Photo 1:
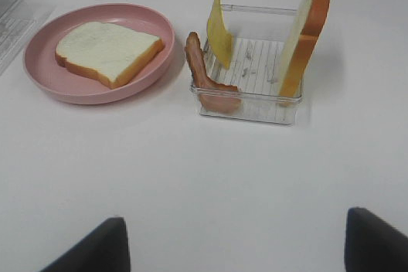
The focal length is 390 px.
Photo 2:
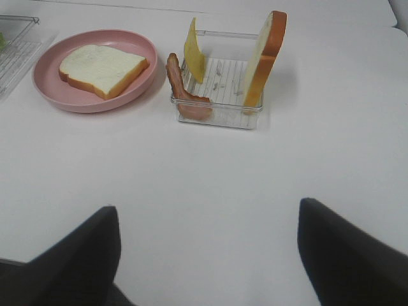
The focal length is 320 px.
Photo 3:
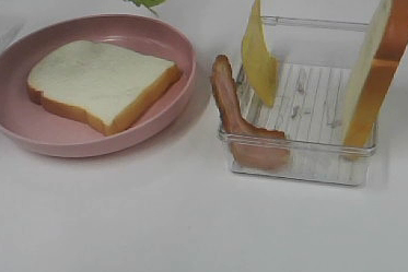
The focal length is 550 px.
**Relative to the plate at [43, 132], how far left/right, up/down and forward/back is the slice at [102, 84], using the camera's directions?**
Right by 0.051 m, up by 0.048 m, forward by 0.013 m.

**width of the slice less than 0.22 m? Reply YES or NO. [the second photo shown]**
YES.

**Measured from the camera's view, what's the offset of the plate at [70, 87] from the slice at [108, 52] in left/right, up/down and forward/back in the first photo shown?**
Left by 0.045 m, down by 0.049 m, back by 0.014 m.

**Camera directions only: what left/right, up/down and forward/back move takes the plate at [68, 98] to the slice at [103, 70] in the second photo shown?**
Right by 0.051 m, up by 0.048 m, forward by 0.013 m.

